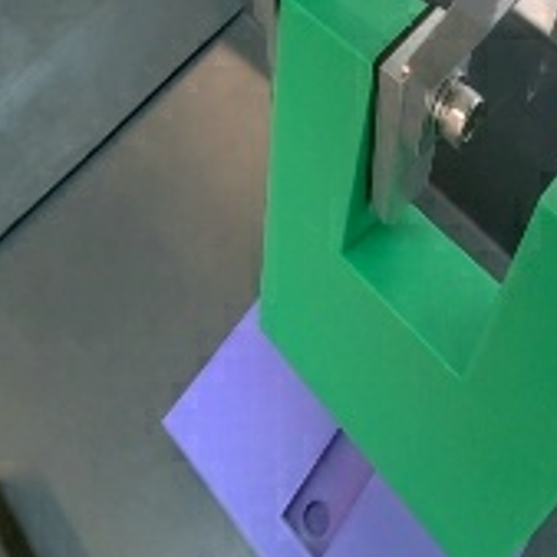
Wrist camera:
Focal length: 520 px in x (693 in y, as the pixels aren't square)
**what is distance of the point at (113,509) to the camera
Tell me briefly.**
41.9cm from the camera.

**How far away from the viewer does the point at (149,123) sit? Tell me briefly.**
Around 54.8cm.

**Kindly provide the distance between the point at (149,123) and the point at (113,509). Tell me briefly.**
My estimate is 28.9cm.

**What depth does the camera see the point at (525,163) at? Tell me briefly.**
I'd say 41.6cm.

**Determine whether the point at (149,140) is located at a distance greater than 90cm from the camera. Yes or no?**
No

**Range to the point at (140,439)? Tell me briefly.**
43.6cm, roughly.

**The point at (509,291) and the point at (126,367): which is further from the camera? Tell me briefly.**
The point at (126,367).

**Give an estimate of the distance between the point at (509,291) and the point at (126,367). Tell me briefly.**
roughly 39.9cm

